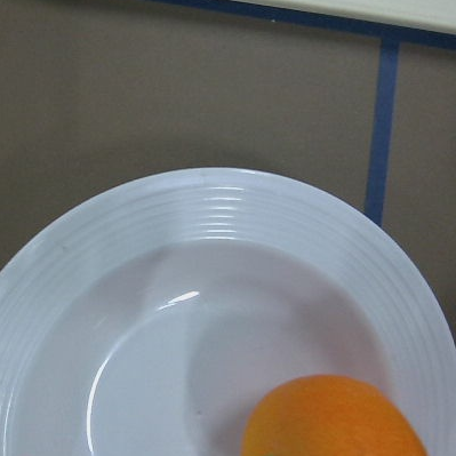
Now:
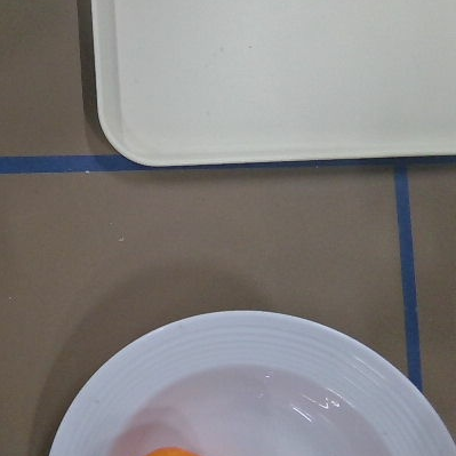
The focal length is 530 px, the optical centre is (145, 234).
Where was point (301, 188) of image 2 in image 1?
[246, 44]
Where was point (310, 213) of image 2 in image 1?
[253, 80]
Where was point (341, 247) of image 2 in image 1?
[289, 134]
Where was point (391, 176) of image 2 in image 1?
[375, 51]
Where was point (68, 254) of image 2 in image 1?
out of view
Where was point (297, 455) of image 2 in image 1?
[180, 398]
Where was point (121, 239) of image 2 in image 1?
out of view
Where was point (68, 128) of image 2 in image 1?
out of view
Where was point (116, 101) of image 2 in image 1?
out of view
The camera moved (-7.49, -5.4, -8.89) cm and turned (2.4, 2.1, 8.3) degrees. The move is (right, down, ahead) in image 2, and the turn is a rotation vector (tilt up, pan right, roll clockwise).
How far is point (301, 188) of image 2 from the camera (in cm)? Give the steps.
Match in image 1: (246, 44)
Lens distortion: small
Without the rotation = (246, 44) rotated by (-2.4, -2.1, -8.3) degrees = (199, 59)
Shift in y = 59 - 188 = -129 px
Pixels from centre = 59 - 234 = -175 px
Depth = (focal length × move down - pixels from centre × move ahead) / shift = (530 × (-5.4) - (-175) × (-8.89)) / (-129) = (-2862 - 1555.75) / (-129) = -4417.75 / (-129) = 34.2 cm
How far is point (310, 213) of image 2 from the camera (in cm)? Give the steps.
Match in image 1: (253, 80)
Lens distortion: small
Without the rotation = (253, 80) rotated by (-2.4, -2.1, -8.3) degrees = (211, 92)
Shift in y = 92 - 213 = -121 px
Pixels from centre = 92 - 234 = -142 px
Depth = (focal length × move down - pixels from centre × move ahead) / shift = (530 × (-5.4) - (-142) × (-8.89)) / (-121) = (-2862 - 1262.38) / (-121) = -4124.38 / (-121) = 34.1 cm
